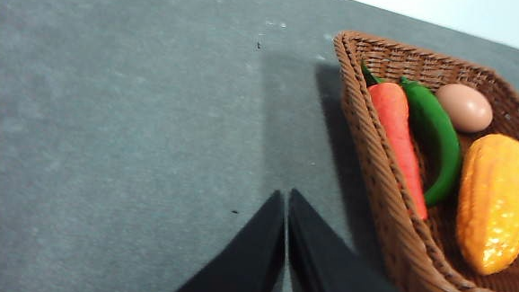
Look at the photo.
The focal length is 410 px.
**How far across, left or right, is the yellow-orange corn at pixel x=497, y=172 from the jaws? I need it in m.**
With respect to the gripper tips, the lateral displacement of the yellow-orange corn at pixel x=497, y=172 is 0.148 m to the right.

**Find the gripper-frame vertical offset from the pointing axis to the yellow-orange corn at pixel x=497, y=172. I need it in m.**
For the arm to point straight at the yellow-orange corn at pixel x=497, y=172, its up/down shift in the gripper's frame is 0.077 m down.

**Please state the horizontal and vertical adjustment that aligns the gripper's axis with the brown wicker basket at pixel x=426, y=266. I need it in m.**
The in-plane displacement from the gripper axis to the brown wicker basket at pixel x=426, y=266 amounts to 0.066 m to the right and 0.070 m down.

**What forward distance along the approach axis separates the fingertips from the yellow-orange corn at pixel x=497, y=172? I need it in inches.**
For the fingertips to be even with the yellow-orange corn at pixel x=497, y=172, the arm must advance 5.9 in.

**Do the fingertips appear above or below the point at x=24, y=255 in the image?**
In the image, the fingertips are above the point at x=24, y=255.

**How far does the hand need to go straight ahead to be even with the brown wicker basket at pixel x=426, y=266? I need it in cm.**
Ignoring sideways offset, the brown wicker basket at pixel x=426, y=266 is ahead of the fingertips along the gripper's pointing direction by 5.1 cm.

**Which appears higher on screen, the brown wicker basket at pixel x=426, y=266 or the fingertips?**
The fingertips are higher in the shot.

